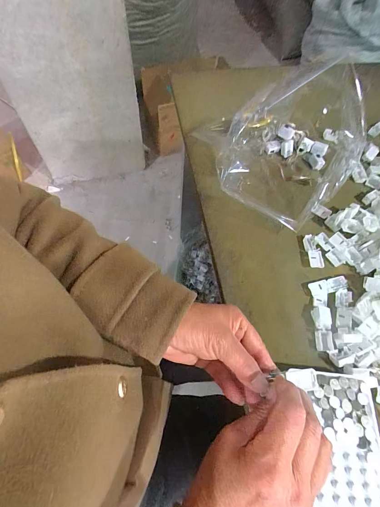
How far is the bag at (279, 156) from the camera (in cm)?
46.2
